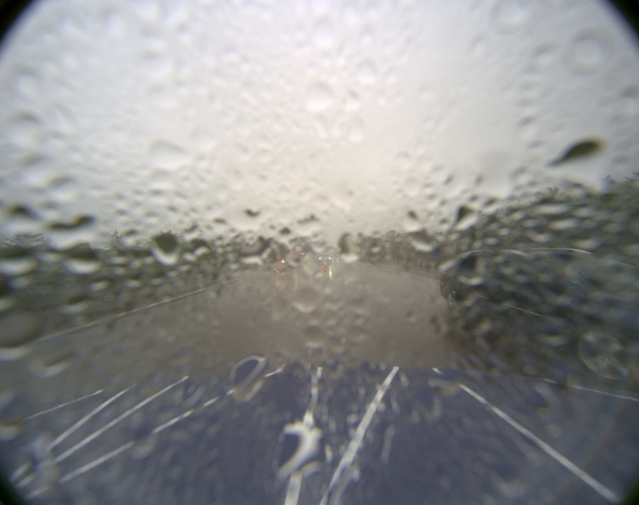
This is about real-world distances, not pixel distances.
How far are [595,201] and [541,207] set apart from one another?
4575 mm

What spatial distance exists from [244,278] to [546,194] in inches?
1601

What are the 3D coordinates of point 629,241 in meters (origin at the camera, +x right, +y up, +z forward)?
(28.18, 1.23, 20.49)

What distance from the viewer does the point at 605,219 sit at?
26018mm

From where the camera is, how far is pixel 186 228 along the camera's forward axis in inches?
1576

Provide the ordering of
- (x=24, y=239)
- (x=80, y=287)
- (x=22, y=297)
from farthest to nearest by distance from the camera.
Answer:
(x=24, y=239)
(x=80, y=287)
(x=22, y=297)

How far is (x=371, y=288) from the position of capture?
33.2 feet

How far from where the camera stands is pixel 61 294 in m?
8.24

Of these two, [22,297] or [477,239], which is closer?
[22,297]

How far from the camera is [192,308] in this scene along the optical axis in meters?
7.35

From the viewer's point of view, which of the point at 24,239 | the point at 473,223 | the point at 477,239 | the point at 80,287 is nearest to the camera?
the point at 80,287

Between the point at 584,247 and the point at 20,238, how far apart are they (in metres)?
68.0

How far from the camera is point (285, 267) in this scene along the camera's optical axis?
25.4 m

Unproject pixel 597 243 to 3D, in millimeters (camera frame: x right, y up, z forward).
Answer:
(28184, 1182, 22870)

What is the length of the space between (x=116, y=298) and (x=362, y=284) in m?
11.4

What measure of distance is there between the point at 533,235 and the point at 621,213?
8.80 metres

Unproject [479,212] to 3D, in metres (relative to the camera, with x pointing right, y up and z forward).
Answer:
(31.20, 8.32, 44.01)

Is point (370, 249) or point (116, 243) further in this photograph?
point (116, 243)

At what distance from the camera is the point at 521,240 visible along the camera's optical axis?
104 ft

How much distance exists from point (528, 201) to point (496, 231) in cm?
585

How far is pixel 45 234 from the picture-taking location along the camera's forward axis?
31.9 m

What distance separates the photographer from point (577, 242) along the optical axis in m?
24.7

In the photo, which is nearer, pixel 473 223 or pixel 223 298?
pixel 223 298
